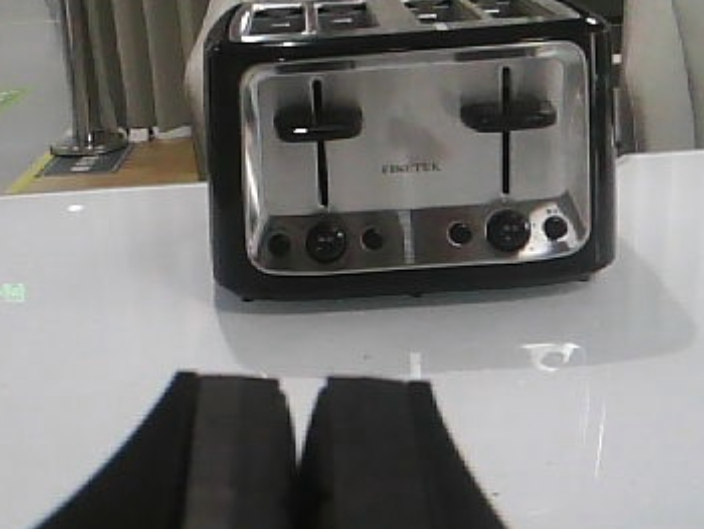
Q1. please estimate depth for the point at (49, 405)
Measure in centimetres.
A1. 54.4 centimetres from the camera.

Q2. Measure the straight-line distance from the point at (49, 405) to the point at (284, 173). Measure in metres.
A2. My estimate is 0.197 metres.

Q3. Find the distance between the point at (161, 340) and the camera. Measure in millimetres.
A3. The depth is 614 millimetres.

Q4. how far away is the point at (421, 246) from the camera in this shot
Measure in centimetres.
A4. Roughly 62.8 centimetres from the viewpoint.

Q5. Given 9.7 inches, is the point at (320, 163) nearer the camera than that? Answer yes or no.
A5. no

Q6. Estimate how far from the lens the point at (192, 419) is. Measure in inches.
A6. Approximately 4.1 inches.

